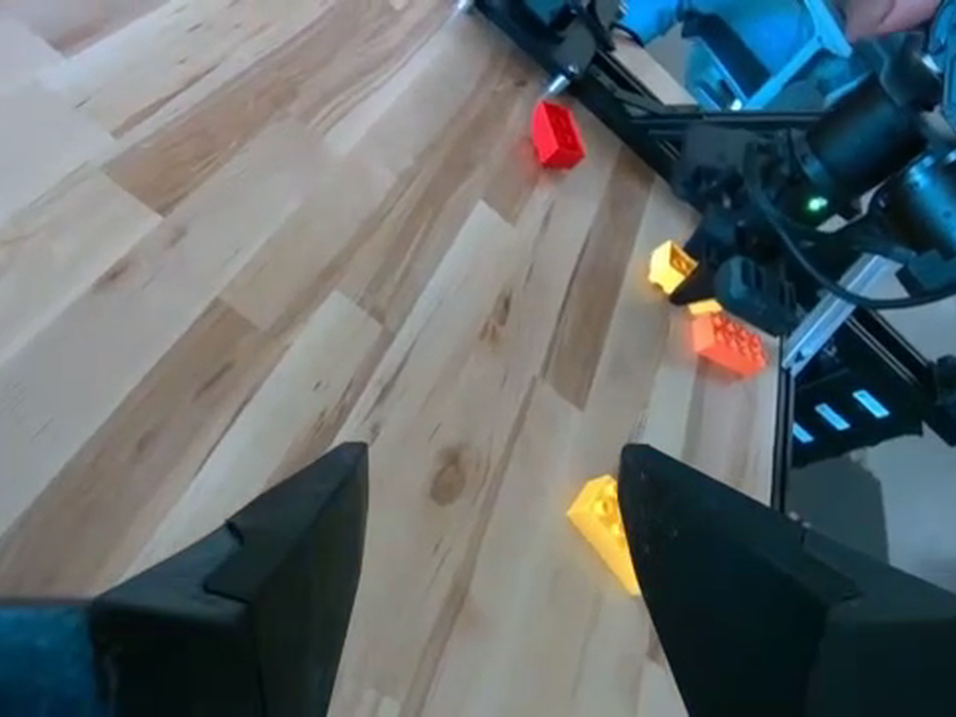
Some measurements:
Operator: If the items were listed from top to bottom as they appear in the image, would the small red block @ (554, 130) come after the yellow block @ (594, 508)?
Robot: no
Operator: From the camera's view, does the yellow block @ (594, 508) add to the count of things on the gripper's left side?
Robot: no
